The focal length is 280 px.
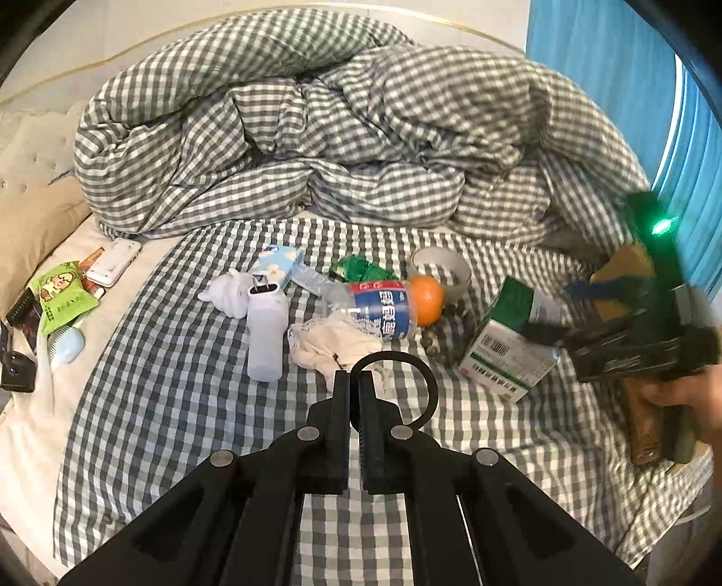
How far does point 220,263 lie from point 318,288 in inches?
6.03

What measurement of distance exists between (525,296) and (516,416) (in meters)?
0.121

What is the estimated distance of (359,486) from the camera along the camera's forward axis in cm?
18.2

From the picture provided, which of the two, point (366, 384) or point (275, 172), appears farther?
point (275, 172)

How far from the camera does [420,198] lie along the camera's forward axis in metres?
0.401

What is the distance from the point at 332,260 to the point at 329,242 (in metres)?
0.039

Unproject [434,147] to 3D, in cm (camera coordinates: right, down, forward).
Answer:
(12.6, -24.3, 35.5)

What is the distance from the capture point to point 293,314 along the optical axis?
0.303 meters

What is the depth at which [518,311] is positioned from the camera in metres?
0.222

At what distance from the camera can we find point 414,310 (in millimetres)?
257

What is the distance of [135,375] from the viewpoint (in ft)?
0.714

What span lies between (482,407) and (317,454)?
0.712 feet

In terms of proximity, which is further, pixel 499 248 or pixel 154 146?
pixel 499 248

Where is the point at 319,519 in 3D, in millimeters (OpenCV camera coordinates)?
(-23, 153, 160)

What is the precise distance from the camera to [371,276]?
33.8cm

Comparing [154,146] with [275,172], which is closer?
[154,146]

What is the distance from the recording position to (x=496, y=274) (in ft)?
1.241

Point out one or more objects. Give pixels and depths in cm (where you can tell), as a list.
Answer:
- box (506, 347): 21.3 cm
- crumpled checked duvet (352, 135): 36.2 cm
- white power bank (266, 334): 25.5 cm
- tissue pack (276, 264): 32.8 cm
- pillow (31, 217)
- phone (113, 260): 32.2 cm
